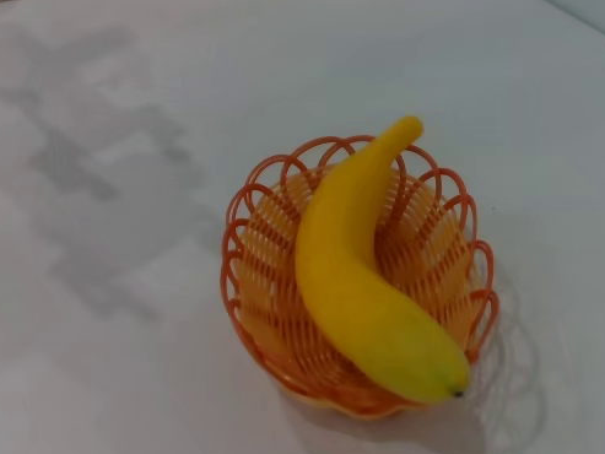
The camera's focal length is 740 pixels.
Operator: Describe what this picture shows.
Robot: A single piece of curved fruit, which looks like a banana, rests in a small woven basket on a light surface.
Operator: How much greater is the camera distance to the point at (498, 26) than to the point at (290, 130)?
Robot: 0.096 m more distance.
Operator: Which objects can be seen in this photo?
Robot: A banana and a woven basket are in view on a pale surface.
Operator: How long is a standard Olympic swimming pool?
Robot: 50 metres
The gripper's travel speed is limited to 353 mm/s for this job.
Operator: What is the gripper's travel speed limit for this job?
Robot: 353 mm/s
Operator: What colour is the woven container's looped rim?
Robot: The looped rim is reddish-orange.
